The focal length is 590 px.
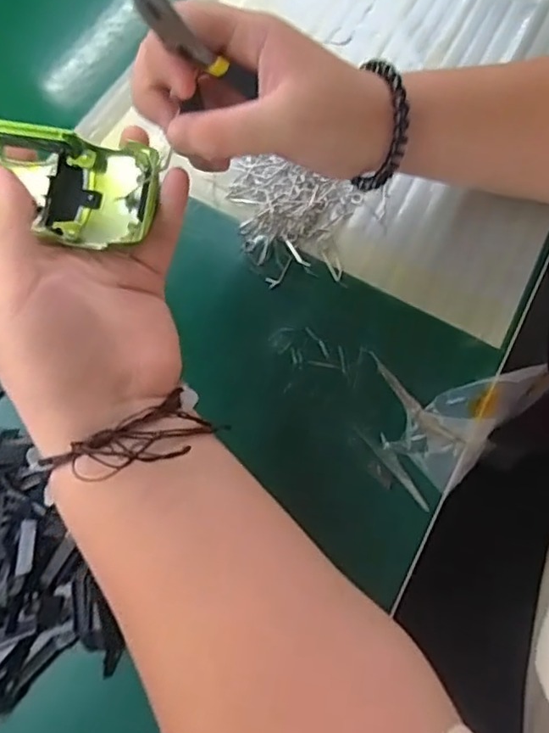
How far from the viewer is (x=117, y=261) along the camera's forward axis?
294 mm

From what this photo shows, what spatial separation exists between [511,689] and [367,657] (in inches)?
7.16

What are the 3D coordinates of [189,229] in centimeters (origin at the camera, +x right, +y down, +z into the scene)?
(-5.6, -9.6, 39.7)

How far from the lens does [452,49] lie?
0.395 m

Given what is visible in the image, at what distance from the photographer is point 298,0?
0.425 m

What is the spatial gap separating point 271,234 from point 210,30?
0.491ft

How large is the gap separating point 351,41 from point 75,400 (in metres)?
0.336

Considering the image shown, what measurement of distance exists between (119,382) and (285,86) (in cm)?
14.6

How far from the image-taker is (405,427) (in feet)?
1.120

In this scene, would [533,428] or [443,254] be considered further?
[533,428]

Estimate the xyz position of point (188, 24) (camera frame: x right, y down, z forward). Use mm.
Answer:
(-38, -152, 241)

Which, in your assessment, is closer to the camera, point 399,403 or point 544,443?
point 399,403

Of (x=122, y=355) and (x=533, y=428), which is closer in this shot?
(x=122, y=355)

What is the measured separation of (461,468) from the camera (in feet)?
1.091

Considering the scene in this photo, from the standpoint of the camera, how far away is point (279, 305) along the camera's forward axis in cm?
37.3

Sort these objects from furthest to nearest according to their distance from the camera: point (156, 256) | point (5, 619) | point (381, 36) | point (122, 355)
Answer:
1. point (381, 36)
2. point (5, 619)
3. point (156, 256)
4. point (122, 355)

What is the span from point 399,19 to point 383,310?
0.240 m

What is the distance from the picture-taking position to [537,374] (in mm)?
353

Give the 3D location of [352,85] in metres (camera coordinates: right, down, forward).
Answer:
(0.038, -0.137, 0.262)

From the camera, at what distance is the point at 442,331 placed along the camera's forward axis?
1.147ft

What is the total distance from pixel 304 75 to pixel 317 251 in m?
0.136

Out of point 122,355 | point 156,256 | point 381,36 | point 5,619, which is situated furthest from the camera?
point 381,36

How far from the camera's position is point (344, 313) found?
36.5 cm
